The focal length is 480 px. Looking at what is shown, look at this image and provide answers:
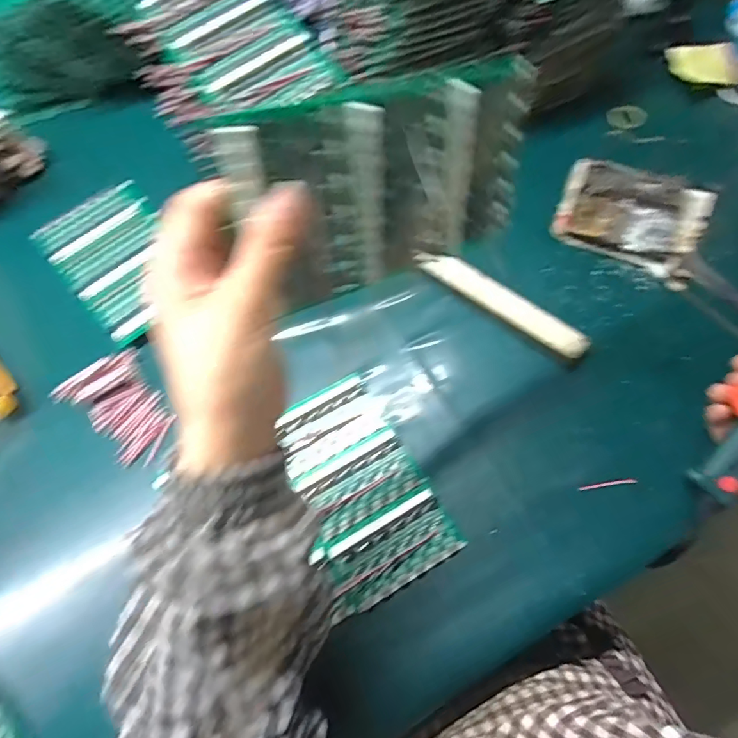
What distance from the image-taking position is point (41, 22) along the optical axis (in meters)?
0.576

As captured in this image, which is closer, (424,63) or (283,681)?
(283,681)

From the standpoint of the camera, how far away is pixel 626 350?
17.86 inches

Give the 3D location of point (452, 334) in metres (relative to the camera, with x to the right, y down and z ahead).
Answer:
(0.084, -0.032, 0.468)

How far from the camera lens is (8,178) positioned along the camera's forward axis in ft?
1.926

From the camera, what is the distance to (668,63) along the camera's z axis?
1.911 feet

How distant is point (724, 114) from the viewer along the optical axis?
0.567 meters

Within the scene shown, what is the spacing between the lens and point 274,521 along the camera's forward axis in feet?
0.811

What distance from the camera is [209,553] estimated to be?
0.738ft

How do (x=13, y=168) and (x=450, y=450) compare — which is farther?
(x=13, y=168)

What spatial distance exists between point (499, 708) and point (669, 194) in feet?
1.728

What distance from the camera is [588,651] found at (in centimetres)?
41.6

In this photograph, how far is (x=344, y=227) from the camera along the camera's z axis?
0.272m

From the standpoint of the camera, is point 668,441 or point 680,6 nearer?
point 668,441

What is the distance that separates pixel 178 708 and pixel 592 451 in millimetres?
364

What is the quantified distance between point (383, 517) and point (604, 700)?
0.224 metres

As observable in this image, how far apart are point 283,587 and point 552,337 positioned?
0.334 metres

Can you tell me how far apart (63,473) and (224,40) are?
0.462 metres

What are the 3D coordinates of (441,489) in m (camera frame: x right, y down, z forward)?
(0.065, 0.109, 0.411)

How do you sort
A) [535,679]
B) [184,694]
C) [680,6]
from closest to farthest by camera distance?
[184,694] → [535,679] → [680,6]

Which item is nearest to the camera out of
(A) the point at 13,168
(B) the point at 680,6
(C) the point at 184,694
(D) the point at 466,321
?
(C) the point at 184,694

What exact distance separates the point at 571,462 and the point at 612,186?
12.11 inches

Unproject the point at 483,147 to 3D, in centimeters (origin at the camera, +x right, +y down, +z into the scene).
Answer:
(7.1, -13.2, 29.4)
